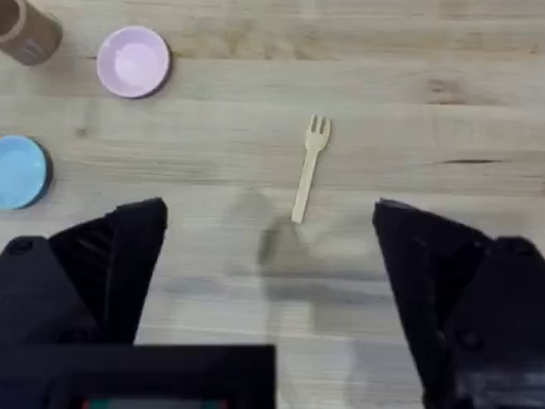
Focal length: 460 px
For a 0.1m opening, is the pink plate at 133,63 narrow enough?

Yes.

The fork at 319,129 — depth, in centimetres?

46.8cm or so.

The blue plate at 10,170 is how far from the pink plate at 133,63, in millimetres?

174mm or so.

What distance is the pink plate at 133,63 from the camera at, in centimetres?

Looks like 49.3cm.

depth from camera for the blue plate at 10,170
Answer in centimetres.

I'd estimate 48.8cm.

